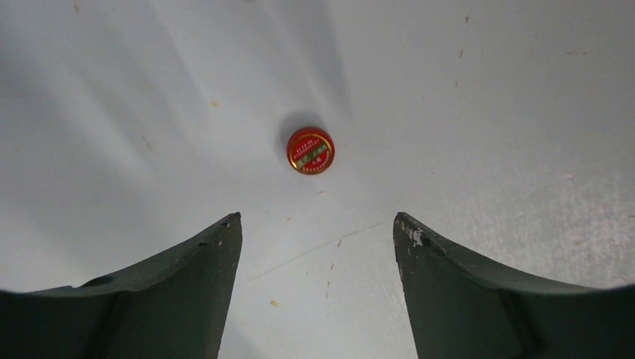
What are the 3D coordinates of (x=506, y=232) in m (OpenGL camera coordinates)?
(0.123, -0.035, -0.210)

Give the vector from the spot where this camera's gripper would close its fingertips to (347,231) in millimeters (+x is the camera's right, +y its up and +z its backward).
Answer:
(19, -14, -55)

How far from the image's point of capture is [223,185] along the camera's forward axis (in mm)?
186

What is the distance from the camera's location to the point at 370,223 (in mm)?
202

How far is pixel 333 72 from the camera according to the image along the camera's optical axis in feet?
0.528

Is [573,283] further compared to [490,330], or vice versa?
[573,283]

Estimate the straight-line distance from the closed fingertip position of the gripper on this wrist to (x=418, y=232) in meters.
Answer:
0.051

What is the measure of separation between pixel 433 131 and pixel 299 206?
0.088m

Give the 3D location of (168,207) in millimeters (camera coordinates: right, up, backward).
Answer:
(-90, -16, -191)

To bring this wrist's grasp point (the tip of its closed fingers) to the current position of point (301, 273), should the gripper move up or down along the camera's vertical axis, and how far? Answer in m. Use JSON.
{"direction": "down", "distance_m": 0.044}

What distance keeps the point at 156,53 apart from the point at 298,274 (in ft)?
0.508

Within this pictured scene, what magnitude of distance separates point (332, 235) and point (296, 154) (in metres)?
0.063

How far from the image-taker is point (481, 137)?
0.589 feet

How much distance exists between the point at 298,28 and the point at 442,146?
10.0 cm

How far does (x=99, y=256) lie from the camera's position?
205 mm

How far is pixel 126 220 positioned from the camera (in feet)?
0.636

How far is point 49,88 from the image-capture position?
158 mm

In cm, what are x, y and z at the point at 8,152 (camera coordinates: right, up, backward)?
(-16.8, 1.5, -17.2)

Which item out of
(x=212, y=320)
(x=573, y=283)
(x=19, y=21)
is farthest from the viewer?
(x=573, y=283)

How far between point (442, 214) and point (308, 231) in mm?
85

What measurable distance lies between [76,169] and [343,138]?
150mm

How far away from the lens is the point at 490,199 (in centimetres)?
19.8

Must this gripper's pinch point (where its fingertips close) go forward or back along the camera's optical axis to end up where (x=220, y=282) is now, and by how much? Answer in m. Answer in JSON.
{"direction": "back", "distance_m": 0.032}

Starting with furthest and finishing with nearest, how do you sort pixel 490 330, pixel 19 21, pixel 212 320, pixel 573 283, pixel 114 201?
pixel 573 283 → pixel 114 201 → pixel 19 21 → pixel 212 320 → pixel 490 330

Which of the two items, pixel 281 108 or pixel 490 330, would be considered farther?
pixel 281 108

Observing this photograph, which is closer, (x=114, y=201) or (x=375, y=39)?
(x=375, y=39)

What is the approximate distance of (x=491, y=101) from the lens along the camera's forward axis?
0.560 feet
